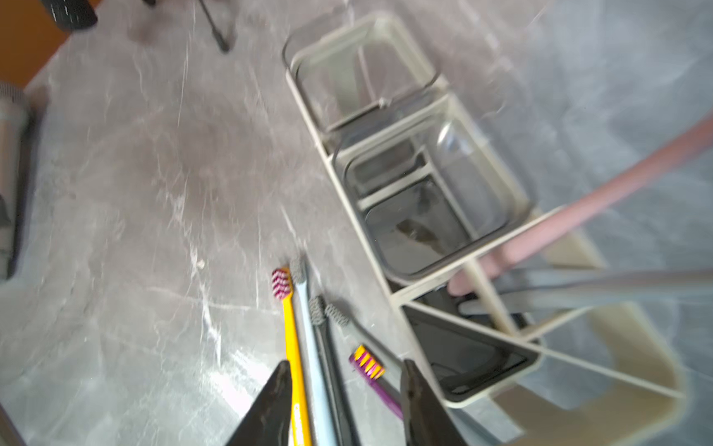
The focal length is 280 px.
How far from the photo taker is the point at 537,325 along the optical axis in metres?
0.111

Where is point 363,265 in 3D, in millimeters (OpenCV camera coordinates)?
(5, 33, 237)

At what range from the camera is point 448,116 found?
154 mm

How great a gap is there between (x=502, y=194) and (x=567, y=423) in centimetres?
8.8

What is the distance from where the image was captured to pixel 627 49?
0.844 ft

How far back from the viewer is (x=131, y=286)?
0.859 feet

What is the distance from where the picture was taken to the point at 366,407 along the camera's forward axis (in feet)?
0.686

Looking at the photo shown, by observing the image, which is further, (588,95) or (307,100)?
(588,95)

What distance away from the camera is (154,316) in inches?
9.86

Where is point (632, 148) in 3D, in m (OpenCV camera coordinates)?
(0.224, -0.057, 0.233)

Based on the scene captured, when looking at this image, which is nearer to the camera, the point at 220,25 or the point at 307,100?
the point at 307,100

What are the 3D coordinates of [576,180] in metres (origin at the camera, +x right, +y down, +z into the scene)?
(0.178, -0.032, 0.232)

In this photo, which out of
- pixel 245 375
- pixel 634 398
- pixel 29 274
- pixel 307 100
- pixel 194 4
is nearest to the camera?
pixel 634 398

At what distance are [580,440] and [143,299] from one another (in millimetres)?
319

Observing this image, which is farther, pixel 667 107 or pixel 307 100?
pixel 667 107

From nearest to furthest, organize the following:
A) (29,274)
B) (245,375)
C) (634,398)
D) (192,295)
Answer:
1. (634,398)
2. (245,375)
3. (192,295)
4. (29,274)

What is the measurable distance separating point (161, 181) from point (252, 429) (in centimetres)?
30.3

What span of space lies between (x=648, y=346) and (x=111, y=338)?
1.203 feet

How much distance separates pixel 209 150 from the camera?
0.958 feet

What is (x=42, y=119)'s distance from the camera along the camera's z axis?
34.5 centimetres

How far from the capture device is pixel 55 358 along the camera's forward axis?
0.830ft

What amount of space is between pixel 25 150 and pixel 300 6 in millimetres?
387

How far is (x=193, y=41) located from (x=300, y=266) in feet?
1.026
